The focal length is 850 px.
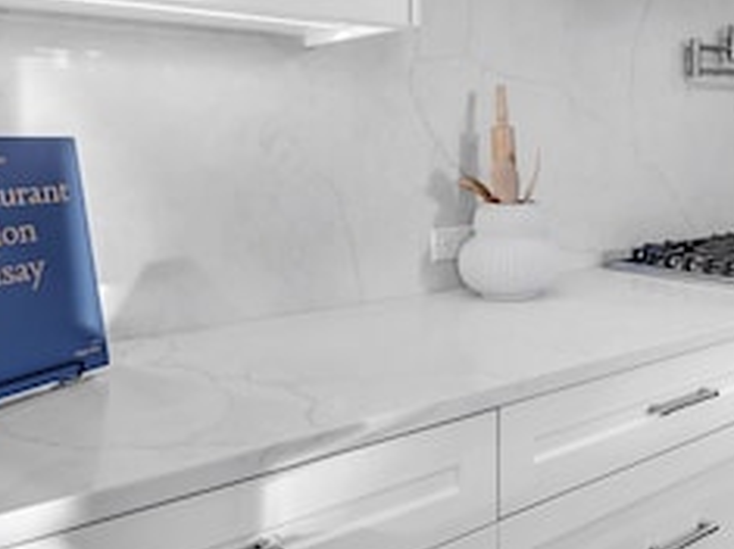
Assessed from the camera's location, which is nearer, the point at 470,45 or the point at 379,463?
the point at 379,463

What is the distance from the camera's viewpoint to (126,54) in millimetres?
1451

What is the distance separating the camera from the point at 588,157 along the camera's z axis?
1951mm

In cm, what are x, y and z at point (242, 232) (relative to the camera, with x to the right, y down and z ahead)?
(-19, -8, 157)

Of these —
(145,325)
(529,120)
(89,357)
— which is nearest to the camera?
(89,357)

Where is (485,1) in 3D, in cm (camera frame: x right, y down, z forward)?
(25, -58, 177)

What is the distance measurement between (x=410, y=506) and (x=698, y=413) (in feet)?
1.80

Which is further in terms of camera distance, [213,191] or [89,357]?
[213,191]

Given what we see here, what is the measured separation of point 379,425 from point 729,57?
5.38 ft

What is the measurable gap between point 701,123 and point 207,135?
130 centimetres

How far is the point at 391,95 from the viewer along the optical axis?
5.51 ft

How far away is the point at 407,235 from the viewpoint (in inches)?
68.3

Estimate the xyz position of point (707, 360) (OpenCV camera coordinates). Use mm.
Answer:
(561, 147, 1341)

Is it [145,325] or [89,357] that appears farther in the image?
[145,325]

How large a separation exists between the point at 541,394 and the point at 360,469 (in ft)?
0.90

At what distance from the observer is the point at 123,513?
35.7 inches

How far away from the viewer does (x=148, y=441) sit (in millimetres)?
1015

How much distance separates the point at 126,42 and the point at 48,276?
0.42 metres

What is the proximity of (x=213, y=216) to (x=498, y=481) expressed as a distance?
2.26 ft

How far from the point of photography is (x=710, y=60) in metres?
2.13

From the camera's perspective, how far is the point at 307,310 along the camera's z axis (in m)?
1.65

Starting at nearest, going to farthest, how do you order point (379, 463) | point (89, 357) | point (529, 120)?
point (379, 463)
point (89, 357)
point (529, 120)

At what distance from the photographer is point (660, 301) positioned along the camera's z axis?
5.12 ft
